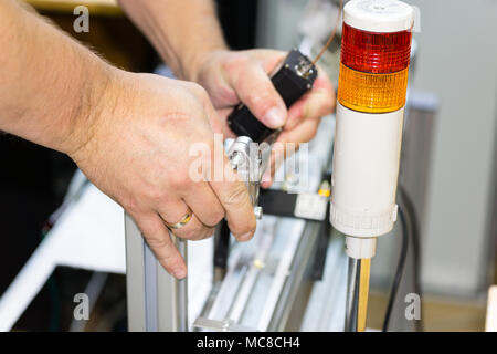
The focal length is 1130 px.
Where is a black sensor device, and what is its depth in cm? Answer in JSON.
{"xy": [286, 87], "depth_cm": 119.4}
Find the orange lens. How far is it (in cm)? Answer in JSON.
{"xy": [372, 90], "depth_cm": 97.4}
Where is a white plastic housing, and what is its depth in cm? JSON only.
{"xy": [366, 172], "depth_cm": 99.4}
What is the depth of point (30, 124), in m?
0.992
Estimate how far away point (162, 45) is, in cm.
145.1
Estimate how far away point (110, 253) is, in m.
1.362
